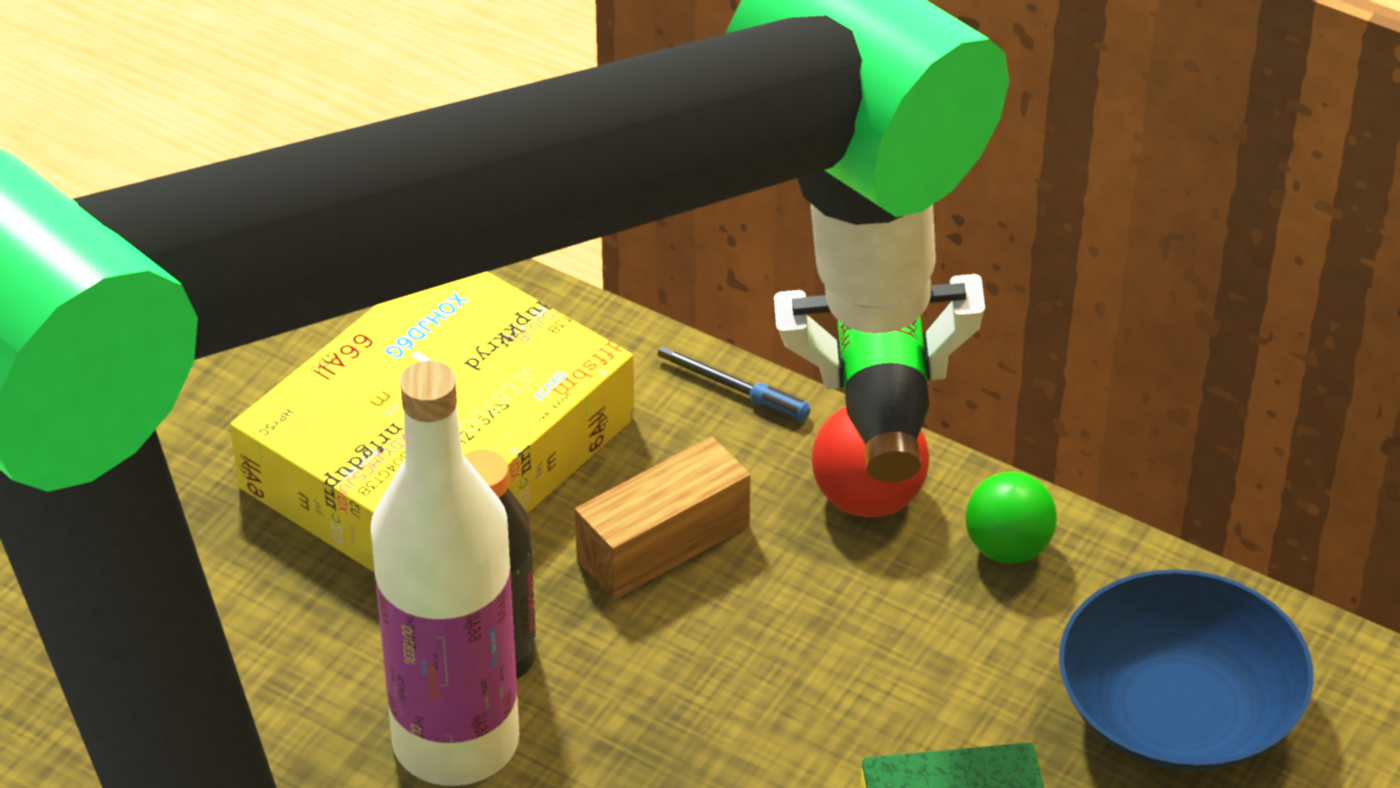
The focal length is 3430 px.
the box at <506, 405> distance from viewpoint - 2.15 m
the ball at <1011, 517> distance from viewpoint - 2.10 m
pixel <593, 127> distance from viewpoint - 1.55 m
the bowl at <1185, 669> distance from viewpoint - 2.08 m
the screwdriver at <755, 392> distance from viewpoint - 2.23 m
pixel <169, 181> distance from viewpoint - 1.41 m
measured depth of pixel <106, 524> - 1.43 m
pixel <1149, 509> distance from lens - 2.69 m
